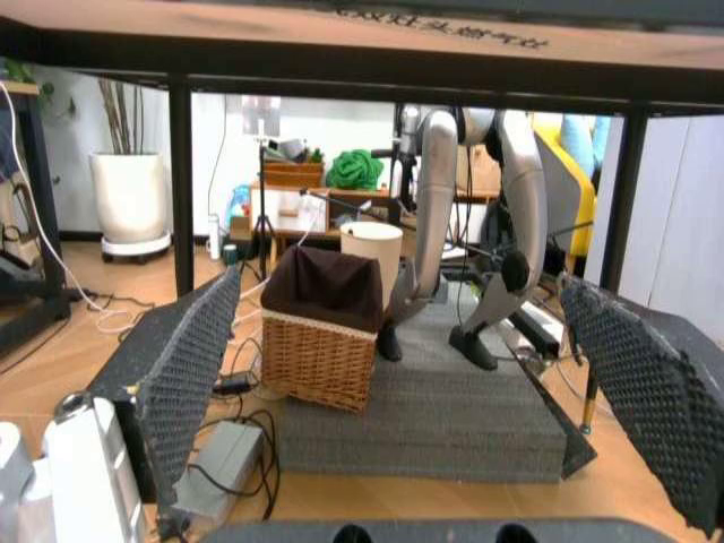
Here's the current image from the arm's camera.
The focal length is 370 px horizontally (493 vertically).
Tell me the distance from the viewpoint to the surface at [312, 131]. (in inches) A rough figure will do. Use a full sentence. The distance between the lens and the surface at [312, 131] is 98 in.
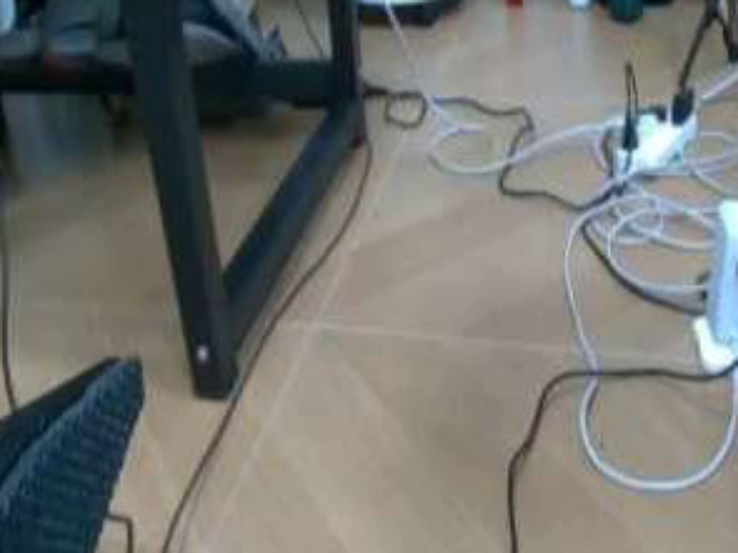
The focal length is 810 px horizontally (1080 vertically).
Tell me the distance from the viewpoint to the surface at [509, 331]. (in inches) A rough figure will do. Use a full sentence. The distance between the lens and the surface at [509, 331] is 46 in.
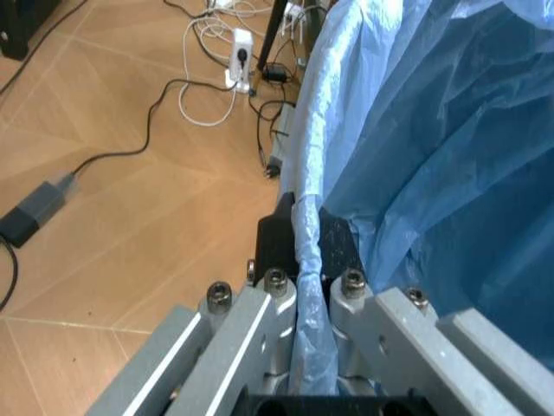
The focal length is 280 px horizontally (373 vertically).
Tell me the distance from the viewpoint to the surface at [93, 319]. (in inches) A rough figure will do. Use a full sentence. The distance between the lens and the surface at [93, 319] is 23 in.
